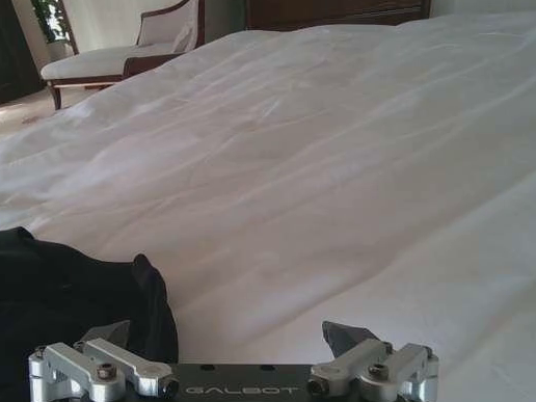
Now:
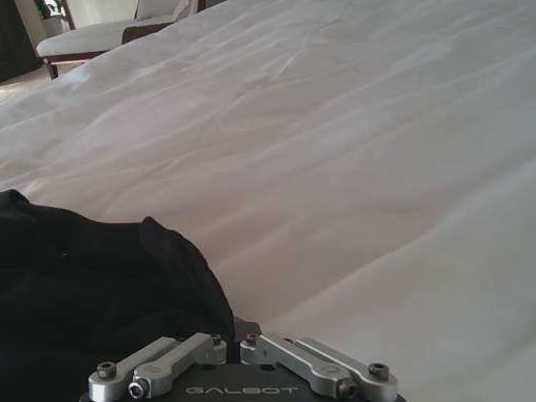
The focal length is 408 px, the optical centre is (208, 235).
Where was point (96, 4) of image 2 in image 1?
[99, 30]
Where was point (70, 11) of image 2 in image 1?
[74, 36]
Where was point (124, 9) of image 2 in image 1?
[126, 36]
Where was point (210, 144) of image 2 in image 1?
[198, 186]
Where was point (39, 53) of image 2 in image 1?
[43, 76]
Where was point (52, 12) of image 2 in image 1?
[57, 37]
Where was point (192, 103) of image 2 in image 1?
[185, 144]
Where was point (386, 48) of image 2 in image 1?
[364, 94]
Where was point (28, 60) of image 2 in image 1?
[32, 82]
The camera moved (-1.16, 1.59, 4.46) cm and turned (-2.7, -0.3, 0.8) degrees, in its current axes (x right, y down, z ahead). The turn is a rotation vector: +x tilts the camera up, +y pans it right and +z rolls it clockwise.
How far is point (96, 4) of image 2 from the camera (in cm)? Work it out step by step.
Match in image 1: (99, 30)
Lens distortion: small
Without the rotation = (99, 30) rotated by (2.7, 0.3, -0.8) degrees = (96, 7)
Parallax in y = 7 - 4 = 3 px, too small to triangulate
Depth ≈ 383.8 cm
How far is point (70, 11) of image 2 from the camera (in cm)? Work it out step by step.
Match in image 1: (74, 36)
Lens distortion: small
Without the rotation = (74, 36) rotated by (2.7, 0.3, -0.8) degrees = (70, 14)
Parallax in y = 14 - 11 = 3 px, too small to triangulate
Depth ≈ 401.2 cm
